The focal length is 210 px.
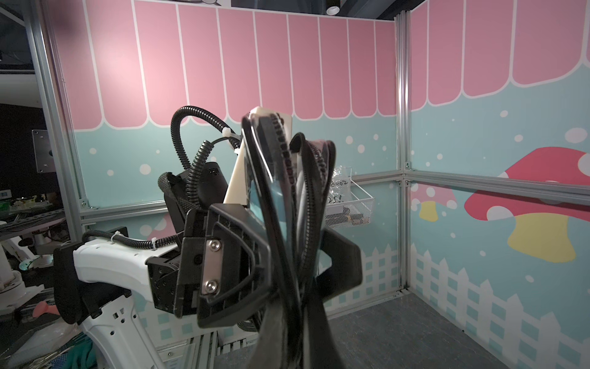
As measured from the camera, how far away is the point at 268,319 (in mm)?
71

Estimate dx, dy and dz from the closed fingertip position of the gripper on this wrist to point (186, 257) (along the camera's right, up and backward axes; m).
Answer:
(-0.066, 0.005, -0.034)

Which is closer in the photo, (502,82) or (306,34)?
(502,82)

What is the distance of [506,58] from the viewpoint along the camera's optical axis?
48.8cm

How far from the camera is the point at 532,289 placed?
482 mm

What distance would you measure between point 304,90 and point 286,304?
678mm

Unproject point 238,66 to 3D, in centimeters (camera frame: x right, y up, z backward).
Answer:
(-15.3, 30.8, -60.9)

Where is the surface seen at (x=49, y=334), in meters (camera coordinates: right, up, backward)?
(-0.734, -0.443, -0.630)

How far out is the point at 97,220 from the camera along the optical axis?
534 mm

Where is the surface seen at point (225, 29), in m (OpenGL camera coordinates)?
(-0.184, 0.397, -0.587)

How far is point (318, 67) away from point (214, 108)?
35.8cm

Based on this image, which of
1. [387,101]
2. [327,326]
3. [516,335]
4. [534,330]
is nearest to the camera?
[327,326]

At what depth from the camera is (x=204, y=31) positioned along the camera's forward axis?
0.572 m

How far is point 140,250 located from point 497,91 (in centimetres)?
80.5

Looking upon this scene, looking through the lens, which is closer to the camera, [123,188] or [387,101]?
[123,188]

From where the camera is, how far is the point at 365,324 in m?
0.656

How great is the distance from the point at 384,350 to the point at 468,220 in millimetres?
422

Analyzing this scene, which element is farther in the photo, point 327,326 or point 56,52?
point 56,52

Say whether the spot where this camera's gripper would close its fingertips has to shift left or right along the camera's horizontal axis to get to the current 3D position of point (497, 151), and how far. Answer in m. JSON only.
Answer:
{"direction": "right", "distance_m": 0.527}

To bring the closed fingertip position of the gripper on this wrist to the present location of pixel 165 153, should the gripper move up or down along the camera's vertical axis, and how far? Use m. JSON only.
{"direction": "up", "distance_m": 0.118}

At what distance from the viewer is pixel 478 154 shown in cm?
56.3

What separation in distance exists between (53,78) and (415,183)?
108.5cm

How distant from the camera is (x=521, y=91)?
1.544 feet

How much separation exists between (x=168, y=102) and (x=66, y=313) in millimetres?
464

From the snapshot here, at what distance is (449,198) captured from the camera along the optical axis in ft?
2.146

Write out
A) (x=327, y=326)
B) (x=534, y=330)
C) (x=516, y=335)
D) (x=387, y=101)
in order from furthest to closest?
(x=387, y=101) > (x=516, y=335) > (x=534, y=330) > (x=327, y=326)

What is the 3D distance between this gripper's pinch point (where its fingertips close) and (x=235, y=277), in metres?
0.039
